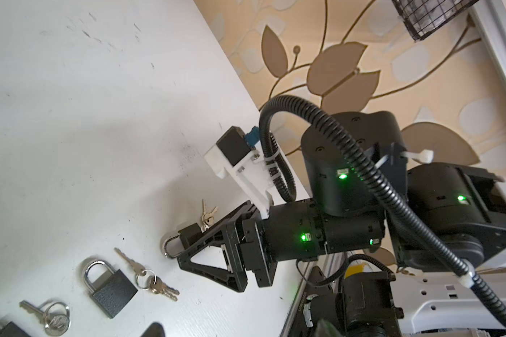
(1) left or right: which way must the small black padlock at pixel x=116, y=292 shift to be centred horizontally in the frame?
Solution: right
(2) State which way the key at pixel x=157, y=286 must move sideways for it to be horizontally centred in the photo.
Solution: right
